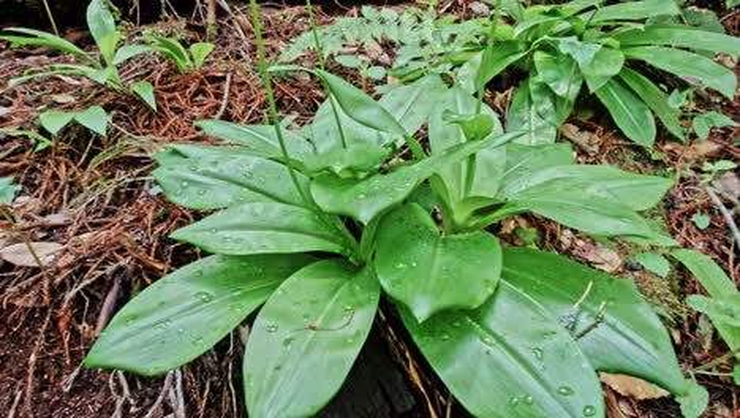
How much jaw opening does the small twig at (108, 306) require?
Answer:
9 millimetres
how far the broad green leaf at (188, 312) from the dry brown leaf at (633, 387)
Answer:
375 millimetres
